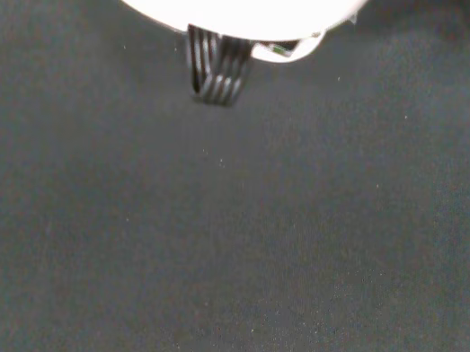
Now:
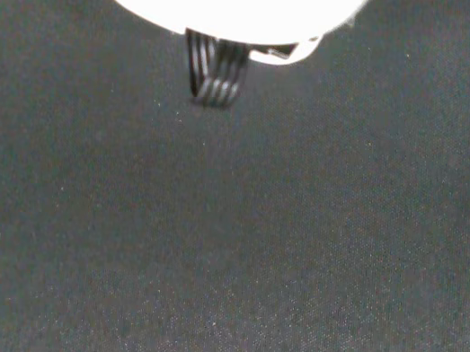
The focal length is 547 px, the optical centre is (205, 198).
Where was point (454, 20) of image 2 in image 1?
[442, 89]
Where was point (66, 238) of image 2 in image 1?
[129, 260]
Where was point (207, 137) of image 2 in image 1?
[244, 179]
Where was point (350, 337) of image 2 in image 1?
[364, 343]
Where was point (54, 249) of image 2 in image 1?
[118, 269]
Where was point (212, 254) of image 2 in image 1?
[249, 274]
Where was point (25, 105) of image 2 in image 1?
[97, 153]
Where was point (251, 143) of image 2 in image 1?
[280, 184]
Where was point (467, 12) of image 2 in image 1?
[453, 83]
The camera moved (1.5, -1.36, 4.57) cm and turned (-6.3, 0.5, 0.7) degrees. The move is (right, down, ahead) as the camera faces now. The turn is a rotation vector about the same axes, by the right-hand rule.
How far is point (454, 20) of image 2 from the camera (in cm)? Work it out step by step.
Match in image 1: (442, 89)
Lens distortion: small
Corrected for the turn = (442, 89) rotated by (6.3, -0.5, -0.7) degrees = (441, 22)
Shift in x = 441 - 454 = -13 px
Pixels from centre = 441 - 205 = 236 px
Depth = (focal length * move right - pixels from centre * move ahead) / shift = (547 * 1.5 - 236 * 4.57) / (-13) = (820.5 - 1078.52) / (-13) = -258.02 / (-13) = 19.8 cm
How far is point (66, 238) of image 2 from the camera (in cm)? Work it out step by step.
Match in image 1: (129, 260)
Lens distortion: small
Corrected for the turn = (129, 260) rotated by (6.3, -0.5, -0.7) degrees = (125, 201)
Shift in x = 125 - 66 = 59 px
Pixels from centre = 125 - 205 = -80 px
Depth = (focal length * move right - pixels from centre * move ahead) / shift = (547 * 1.5 - (-80) * 4.57) / 59 = (820.5 - (-365.6)) / 59 = 1186.1 / 59 = 20.1 cm
